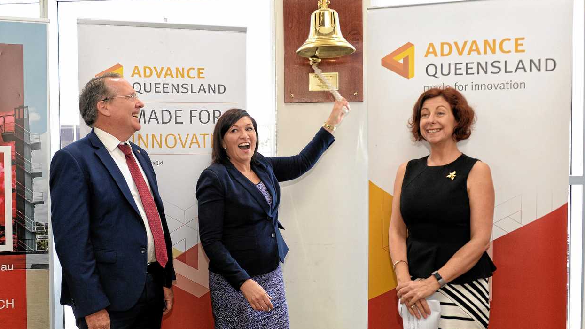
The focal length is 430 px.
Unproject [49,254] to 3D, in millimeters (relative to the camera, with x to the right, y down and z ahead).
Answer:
(-1394, 516, 2460)

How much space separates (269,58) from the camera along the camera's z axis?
2.82 meters

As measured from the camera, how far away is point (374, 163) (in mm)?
2426

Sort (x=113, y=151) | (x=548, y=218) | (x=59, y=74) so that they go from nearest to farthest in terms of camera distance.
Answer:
(x=113, y=151) < (x=548, y=218) < (x=59, y=74)

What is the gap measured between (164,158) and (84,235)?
843mm

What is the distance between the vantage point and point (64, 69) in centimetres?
291

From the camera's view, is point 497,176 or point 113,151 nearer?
point 113,151

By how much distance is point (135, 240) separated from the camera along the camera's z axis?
1787 millimetres

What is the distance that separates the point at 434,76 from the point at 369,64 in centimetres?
36

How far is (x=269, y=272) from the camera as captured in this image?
2126mm

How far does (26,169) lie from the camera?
2.41m

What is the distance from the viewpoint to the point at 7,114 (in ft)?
7.87

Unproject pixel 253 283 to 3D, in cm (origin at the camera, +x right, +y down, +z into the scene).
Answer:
(-18, 54, 194)

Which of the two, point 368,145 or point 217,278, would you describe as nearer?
point 217,278

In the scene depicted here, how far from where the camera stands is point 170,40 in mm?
2470

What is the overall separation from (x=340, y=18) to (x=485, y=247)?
151cm

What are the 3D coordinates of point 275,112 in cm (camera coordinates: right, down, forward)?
(-10, -32, 266)

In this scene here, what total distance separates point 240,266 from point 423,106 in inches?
47.5

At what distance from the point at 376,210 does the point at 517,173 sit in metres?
0.76

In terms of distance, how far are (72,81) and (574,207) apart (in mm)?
3253

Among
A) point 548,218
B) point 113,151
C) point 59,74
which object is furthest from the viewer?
point 59,74

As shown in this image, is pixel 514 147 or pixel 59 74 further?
pixel 59 74

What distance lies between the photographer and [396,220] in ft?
7.34
